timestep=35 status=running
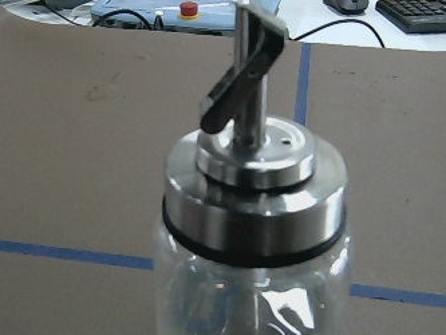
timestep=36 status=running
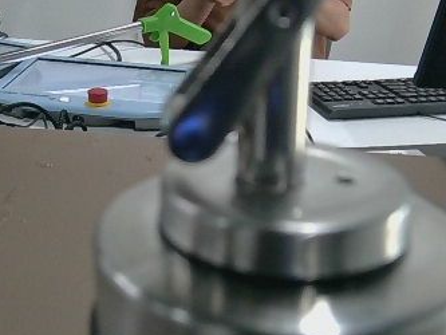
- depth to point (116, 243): 19.5 cm
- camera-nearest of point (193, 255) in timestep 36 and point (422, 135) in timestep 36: point (193, 255) in timestep 36
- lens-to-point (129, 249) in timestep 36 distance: 19.2 cm
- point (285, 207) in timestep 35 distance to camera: 15.7 cm
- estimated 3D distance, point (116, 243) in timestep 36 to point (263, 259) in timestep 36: 5.0 cm
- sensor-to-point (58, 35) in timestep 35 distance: 70.4 cm
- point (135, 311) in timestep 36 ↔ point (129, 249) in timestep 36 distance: 2.3 cm
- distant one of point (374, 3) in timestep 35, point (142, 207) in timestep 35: point (374, 3) in timestep 35
